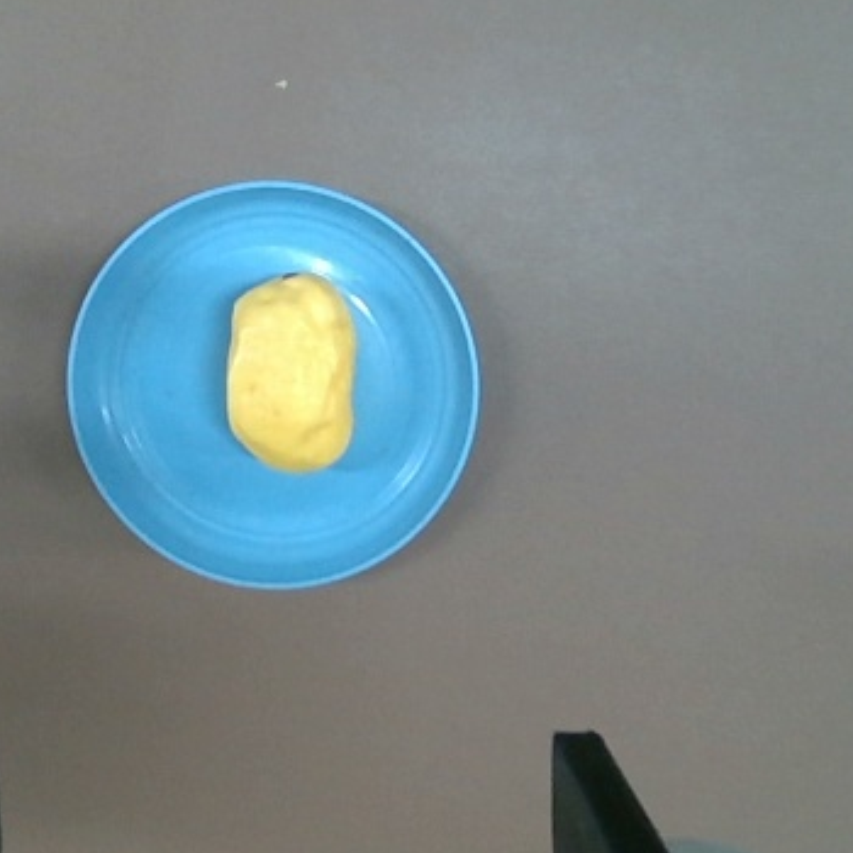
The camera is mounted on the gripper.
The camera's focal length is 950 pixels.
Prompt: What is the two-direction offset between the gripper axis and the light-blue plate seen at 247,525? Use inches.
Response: 1.2 to the left; 1.4 down

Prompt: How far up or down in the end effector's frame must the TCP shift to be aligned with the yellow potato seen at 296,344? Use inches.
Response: 2.3 up

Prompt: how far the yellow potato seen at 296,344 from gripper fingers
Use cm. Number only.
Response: 27.0

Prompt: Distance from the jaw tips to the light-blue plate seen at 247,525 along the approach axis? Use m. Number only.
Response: 0.311

